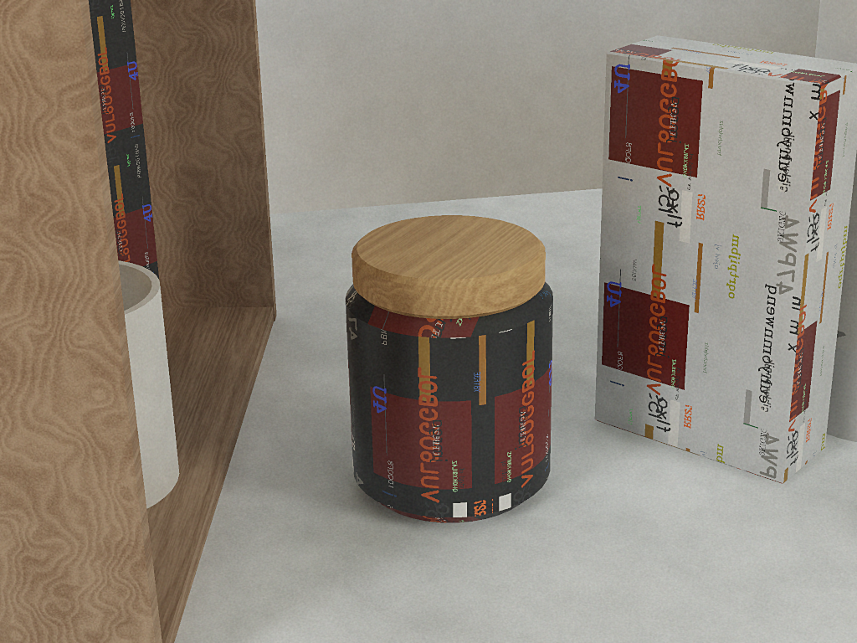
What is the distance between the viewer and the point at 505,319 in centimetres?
49.9

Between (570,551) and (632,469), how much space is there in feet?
0.22

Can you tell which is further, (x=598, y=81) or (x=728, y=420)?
(x=598, y=81)

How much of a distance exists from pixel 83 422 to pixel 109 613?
0.216ft

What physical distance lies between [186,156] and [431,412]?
0.23 m

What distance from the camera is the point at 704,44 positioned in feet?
1.79

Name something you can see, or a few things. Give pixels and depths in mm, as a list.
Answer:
- box (723, 248): 533 mm

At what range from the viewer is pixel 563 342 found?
677 mm

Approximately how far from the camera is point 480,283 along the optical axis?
0.49m

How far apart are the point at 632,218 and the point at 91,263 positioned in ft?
0.80

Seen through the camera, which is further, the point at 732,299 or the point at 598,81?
the point at 598,81

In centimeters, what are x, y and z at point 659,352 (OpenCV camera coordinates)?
(9.3, 1.2, 56.8)

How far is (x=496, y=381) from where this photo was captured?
1.650ft

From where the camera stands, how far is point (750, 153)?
0.51 metres

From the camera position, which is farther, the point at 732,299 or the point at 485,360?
the point at 732,299

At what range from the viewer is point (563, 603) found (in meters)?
0.48

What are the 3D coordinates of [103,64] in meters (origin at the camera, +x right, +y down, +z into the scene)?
(-0.127, -0.101, 0.550)

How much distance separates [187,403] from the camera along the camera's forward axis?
607 mm
